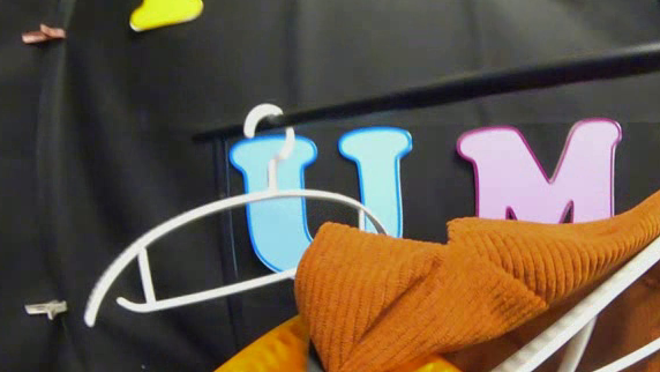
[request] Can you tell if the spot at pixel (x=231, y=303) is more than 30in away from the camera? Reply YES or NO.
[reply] NO
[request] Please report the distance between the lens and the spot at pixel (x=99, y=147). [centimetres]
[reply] About 65.1cm from the camera.
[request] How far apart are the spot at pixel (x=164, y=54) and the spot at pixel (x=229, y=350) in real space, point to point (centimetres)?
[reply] It's about 66.9cm.
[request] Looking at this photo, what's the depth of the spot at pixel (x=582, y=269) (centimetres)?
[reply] I'd estimate 10.7cm.
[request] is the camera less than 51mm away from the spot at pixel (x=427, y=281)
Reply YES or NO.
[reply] NO
